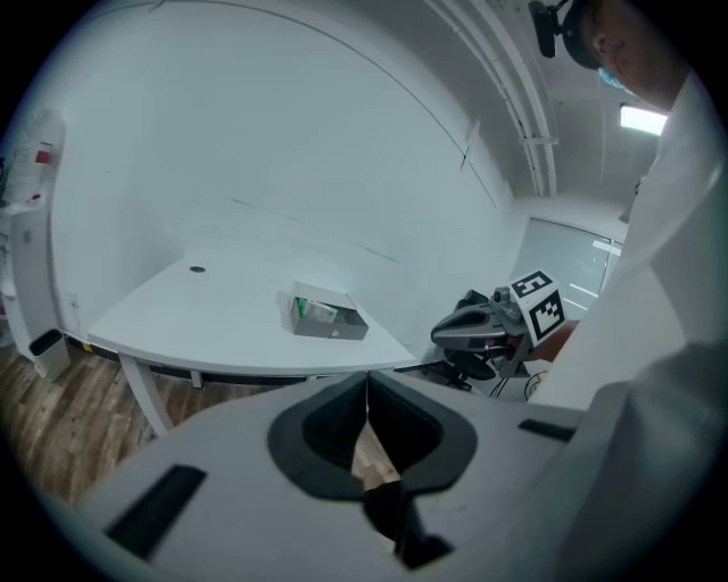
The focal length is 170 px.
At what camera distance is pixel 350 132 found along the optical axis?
2.333 ft

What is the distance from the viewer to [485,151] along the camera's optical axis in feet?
3.92

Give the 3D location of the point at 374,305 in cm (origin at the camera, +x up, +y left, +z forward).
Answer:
(-11.3, -6.8, 118.5)

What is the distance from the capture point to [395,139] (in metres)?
0.82

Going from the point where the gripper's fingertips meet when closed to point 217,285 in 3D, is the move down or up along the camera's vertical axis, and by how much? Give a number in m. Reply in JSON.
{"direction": "up", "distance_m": 0.064}

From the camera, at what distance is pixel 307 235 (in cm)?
82.0

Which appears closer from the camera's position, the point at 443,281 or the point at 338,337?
the point at 338,337

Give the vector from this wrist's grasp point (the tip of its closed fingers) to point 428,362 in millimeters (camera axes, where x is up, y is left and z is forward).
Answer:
(-821, -746, 1779)

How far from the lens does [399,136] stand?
828mm

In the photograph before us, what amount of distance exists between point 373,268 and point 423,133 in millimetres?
992

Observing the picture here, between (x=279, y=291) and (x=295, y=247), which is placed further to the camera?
(x=295, y=247)

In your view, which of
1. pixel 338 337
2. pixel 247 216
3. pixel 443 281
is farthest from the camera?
pixel 443 281

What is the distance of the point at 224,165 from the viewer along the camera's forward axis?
523 mm

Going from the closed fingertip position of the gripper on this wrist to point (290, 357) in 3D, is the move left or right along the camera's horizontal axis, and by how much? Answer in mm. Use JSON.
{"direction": "left", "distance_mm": 181}

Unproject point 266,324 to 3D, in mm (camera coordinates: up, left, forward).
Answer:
(-101, 278, 442)

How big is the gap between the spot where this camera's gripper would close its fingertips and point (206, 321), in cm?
45.8

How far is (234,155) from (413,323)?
164.6 cm

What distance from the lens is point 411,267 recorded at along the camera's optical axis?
1.22m

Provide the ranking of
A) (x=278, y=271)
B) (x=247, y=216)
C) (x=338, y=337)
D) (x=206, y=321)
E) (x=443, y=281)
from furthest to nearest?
1. (x=443, y=281)
2. (x=278, y=271)
3. (x=247, y=216)
4. (x=338, y=337)
5. (x=206, y=321)

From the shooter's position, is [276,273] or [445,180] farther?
[445,180]

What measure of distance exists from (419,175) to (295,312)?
1105 mm

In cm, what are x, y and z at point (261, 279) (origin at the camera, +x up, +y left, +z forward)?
(4.6, 47.8, 72.0)

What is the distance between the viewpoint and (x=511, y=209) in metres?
1.72

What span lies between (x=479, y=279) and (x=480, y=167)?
3.935ft

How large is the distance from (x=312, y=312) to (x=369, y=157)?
33.95 inches

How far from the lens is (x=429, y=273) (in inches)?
52.54

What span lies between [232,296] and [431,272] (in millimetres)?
1316
